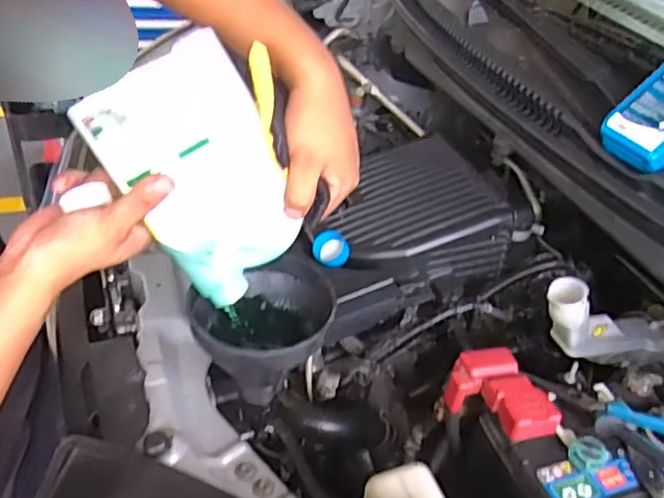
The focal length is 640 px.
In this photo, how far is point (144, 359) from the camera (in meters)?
0.673

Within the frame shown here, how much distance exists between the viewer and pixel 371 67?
1336 mm

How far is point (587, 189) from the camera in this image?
2.413ft

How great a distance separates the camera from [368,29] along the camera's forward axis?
144.2 cm

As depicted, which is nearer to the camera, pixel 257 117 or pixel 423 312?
pixel 257 117

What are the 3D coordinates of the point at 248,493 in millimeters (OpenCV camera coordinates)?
(-77, 225, 584)

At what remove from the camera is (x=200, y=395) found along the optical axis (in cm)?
67.4

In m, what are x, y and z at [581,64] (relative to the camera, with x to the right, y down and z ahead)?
(0.341, -0.252, 0.868)

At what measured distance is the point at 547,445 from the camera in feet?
1.996

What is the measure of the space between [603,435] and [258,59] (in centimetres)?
46.4

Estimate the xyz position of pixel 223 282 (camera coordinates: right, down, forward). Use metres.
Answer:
(-0.097, 0.030, 0.566)

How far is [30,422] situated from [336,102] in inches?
18.79

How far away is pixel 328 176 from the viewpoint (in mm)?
530

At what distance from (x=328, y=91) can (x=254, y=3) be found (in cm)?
9.9

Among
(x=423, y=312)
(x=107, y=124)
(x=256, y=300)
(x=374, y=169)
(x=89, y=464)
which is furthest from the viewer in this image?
(x=374, y=169)

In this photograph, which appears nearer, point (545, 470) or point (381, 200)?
point (545, 470)

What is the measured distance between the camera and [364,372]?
0.782 m

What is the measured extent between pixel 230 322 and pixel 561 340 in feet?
1.252

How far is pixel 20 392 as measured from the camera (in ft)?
2.212

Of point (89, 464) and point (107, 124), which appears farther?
point (89, 464)

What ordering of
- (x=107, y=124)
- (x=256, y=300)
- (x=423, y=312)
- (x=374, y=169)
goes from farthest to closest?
(x=374, y=169)
(x=423, y=312)
(x=256, y=300)
(x=107, y=124)

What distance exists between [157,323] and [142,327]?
0.017 metres

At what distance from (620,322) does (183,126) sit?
1.896 ft
